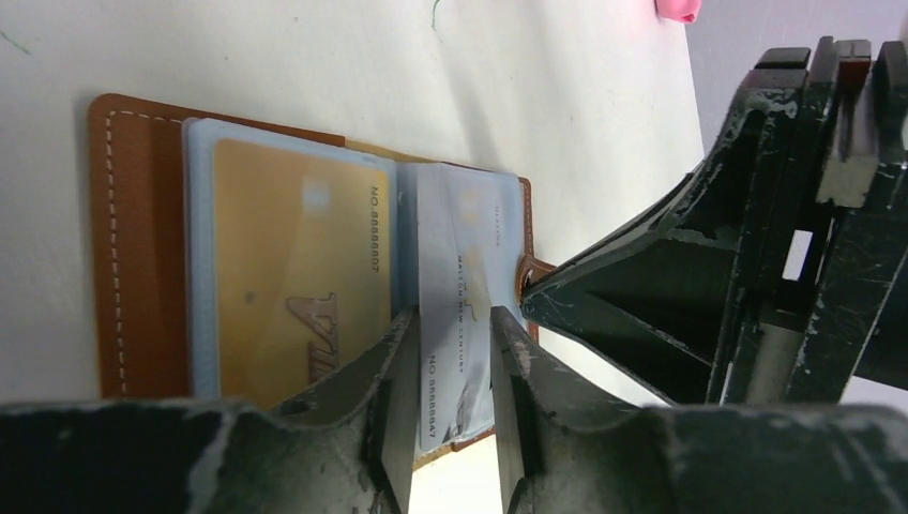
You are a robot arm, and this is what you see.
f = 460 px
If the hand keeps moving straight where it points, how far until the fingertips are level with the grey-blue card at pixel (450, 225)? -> 0.026 metres
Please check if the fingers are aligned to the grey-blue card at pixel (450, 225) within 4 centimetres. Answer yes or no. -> yes
